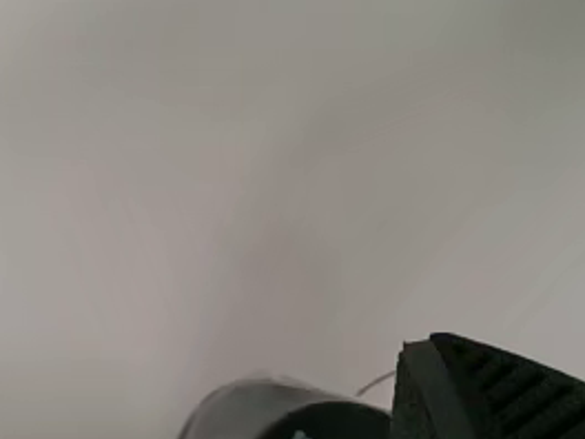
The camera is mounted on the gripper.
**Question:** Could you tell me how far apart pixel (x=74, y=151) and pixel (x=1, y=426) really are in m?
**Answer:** 0.115

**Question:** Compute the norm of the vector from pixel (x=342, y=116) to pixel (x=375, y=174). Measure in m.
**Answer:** 0.029

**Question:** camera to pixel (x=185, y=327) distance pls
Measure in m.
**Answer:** 0.326

